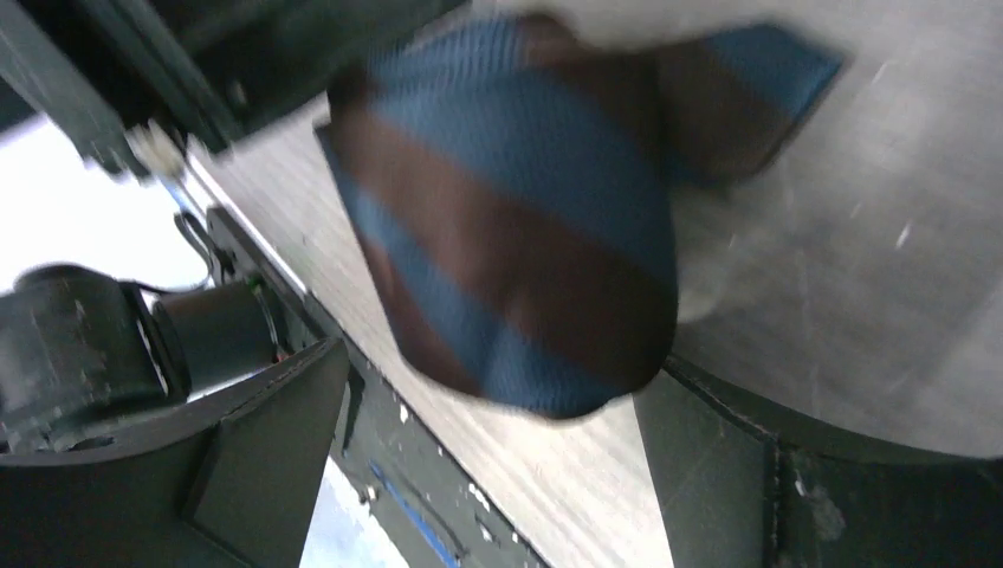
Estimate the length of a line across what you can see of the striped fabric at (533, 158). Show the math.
Real size ≈ 6.9 cm
Opposite edges: (369, 61), (674, 243)
Size in the image = √((674 − 369)² + (243 − 61)²) = 355 px
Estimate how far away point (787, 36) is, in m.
0.104
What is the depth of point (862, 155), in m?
0.101
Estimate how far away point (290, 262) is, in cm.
31.3
